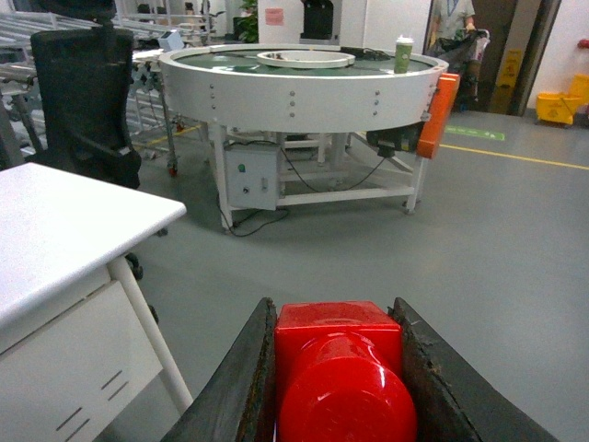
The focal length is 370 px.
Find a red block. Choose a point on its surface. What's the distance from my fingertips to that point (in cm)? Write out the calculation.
Where the fingertips would meet: at (332, 313), depth ≈ 10.1 cm
Red block: at (340, 389), depth ≈ 6.9 cm
Ahead = object depth − fingertip depth = 6.9 − 10.1 = -3.2 cm
Right of the fingertips ≈ -0.1 cm
Down from the fingertips ≈ 0.7 cm
Total distance = √(ahead² + right² + down²) = √((-3.2)² + (-0.1)² + 0.7²) = 3.3 cm
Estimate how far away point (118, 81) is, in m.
1.511
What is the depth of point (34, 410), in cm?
64.4
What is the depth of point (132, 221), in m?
0.657
